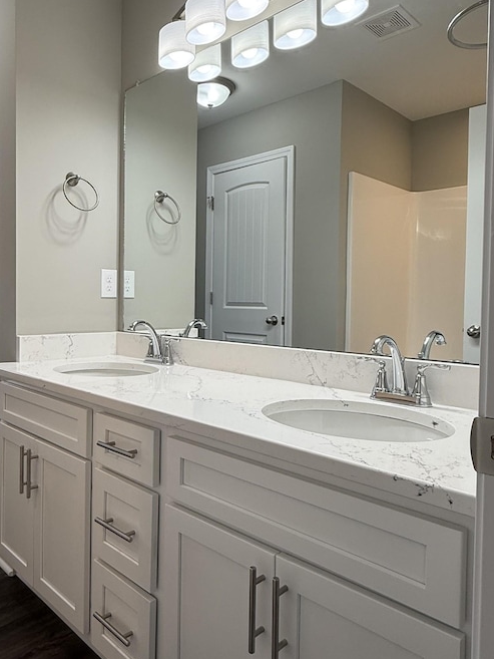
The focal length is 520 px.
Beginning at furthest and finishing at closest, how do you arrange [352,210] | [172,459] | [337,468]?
1. [352,210]
2. [172,459]
3. [337,468]

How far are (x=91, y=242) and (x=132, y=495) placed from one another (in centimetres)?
133

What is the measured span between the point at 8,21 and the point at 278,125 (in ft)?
4.09

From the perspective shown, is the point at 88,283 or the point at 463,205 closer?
the point at 463,205

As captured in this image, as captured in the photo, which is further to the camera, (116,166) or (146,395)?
(116,166)

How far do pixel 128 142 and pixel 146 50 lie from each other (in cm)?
40

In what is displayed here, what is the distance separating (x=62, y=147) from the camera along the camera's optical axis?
2151 mm

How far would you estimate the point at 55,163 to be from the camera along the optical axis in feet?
6.98

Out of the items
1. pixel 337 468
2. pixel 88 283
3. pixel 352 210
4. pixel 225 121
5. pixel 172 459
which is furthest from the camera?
pixel 88 283

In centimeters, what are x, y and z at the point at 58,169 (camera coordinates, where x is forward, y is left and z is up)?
(214, 80, 68)

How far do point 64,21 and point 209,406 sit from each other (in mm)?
1866

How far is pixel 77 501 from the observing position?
1.53 metres

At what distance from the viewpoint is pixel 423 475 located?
808mm

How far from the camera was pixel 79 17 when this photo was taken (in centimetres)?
219

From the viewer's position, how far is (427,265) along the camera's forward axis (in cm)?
140

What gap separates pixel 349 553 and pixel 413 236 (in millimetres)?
873

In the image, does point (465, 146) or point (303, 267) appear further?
point (303, 267)

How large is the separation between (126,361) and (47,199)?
75 centimetres

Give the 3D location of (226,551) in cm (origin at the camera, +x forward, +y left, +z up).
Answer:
(107, 4, -45)

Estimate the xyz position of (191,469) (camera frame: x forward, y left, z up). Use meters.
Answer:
(1.17, 0.12, -0.31)

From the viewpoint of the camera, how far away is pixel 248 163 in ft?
6.06

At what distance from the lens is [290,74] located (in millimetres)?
1705

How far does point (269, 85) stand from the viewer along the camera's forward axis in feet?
5.76
